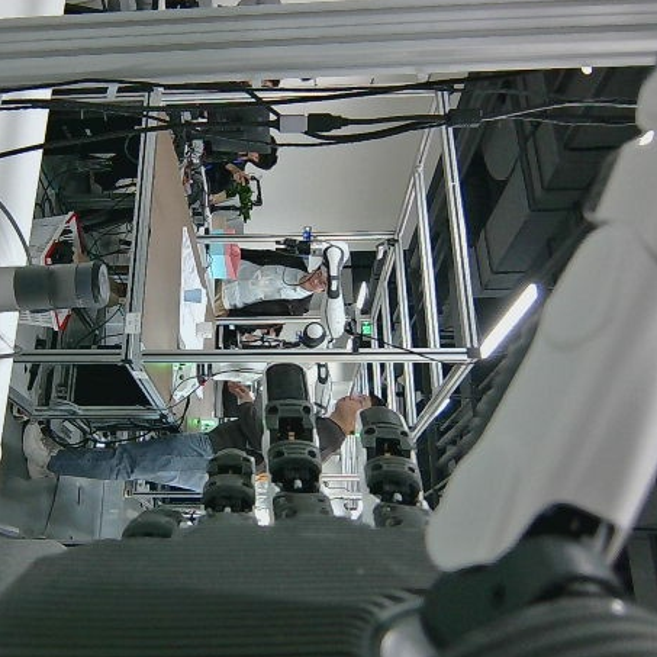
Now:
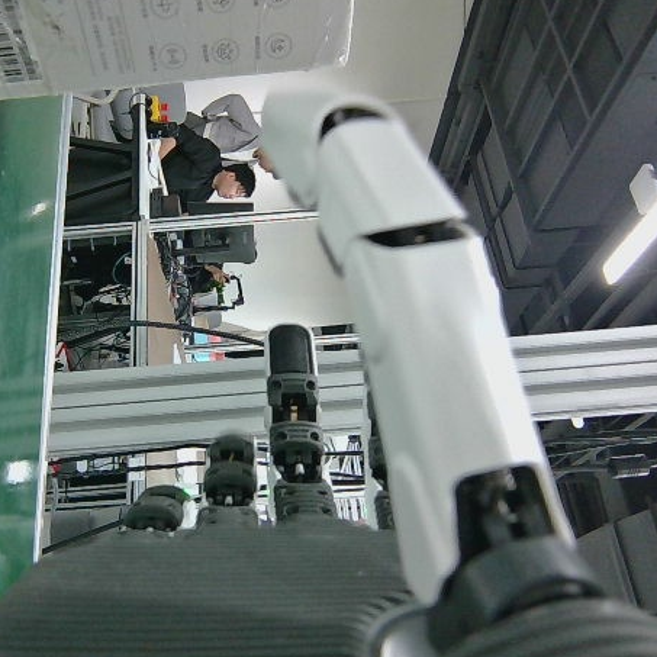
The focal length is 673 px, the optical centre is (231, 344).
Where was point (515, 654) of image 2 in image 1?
on the gripper
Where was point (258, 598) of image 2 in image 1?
moved
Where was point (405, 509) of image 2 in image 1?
moved
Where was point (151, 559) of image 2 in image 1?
on the gripper
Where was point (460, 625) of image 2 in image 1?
on the gripper
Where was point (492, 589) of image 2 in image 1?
on the gripper
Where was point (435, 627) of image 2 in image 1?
on the gripper
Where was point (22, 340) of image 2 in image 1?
out of view
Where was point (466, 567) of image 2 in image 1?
on the gripper
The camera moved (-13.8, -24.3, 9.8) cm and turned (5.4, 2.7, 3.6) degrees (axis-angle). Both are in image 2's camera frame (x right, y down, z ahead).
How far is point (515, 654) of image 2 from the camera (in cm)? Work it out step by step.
Same point in image 1: it moves with the camera, so can't triangulate
Depth by eye ≈ 9.3 cm
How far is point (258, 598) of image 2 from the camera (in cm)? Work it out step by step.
Same point in image 1: it moved, so can't triangulate
Depth by eye ≈ 12.1 cm
